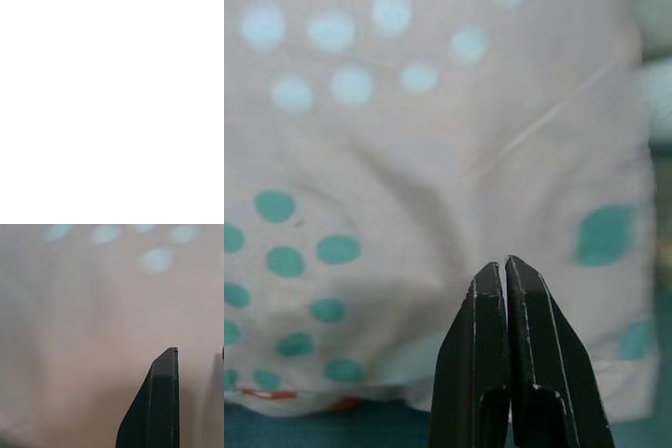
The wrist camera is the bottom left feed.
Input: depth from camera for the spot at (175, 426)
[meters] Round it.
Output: 0.07 m.
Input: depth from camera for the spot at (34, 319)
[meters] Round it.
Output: 0.15 m.
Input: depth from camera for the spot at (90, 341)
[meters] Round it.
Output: 0.13 m.
